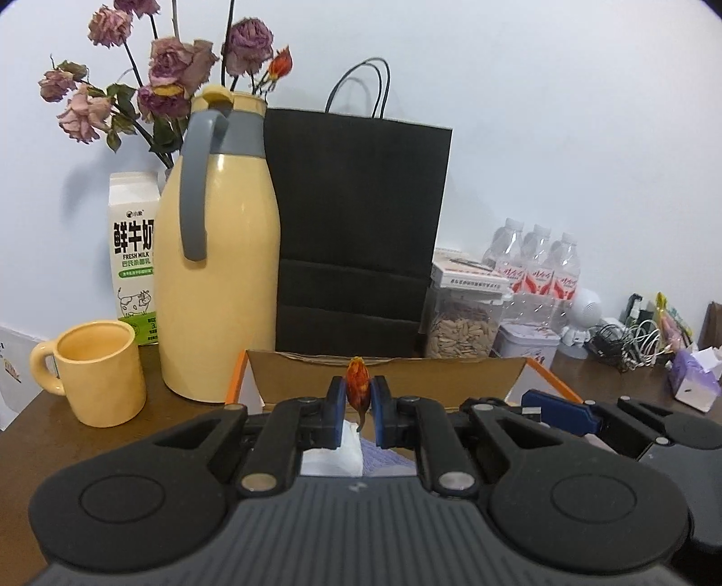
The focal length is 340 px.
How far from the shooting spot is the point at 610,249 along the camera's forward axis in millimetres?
565

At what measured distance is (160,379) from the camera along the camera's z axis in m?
0.341

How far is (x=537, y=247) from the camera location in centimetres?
53.2

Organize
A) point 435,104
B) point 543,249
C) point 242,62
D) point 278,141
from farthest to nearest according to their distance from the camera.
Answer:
1. point 543,249
2. point 435,104
3. point 278,141
4. point 242,62

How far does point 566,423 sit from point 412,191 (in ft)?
1.069

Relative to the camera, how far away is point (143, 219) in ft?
1.142

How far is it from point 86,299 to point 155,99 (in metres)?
0.487

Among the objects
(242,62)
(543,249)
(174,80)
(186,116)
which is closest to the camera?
(174,80)

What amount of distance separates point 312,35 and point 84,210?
0.529 m

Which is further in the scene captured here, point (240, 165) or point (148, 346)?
point (148, 346)

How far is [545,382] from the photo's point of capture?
1.092 ft

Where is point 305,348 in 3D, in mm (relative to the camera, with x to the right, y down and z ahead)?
(-74, 66, 465)

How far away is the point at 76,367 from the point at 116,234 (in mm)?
187

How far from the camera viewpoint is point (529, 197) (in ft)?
1.727

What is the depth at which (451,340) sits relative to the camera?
1.506 ft

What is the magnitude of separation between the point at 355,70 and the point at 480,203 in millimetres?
304

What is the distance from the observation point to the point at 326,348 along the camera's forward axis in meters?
0.466

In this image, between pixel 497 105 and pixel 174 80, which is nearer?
pixel 174 80

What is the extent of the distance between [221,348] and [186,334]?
38 millimetres

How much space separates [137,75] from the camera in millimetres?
299

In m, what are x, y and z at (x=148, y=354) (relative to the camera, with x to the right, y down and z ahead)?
(-0.278, 0.071, 0.380)

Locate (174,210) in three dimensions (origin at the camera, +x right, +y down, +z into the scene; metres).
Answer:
(-0.164, -0.081, 0.261)

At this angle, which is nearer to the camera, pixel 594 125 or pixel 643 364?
pixel 594 125
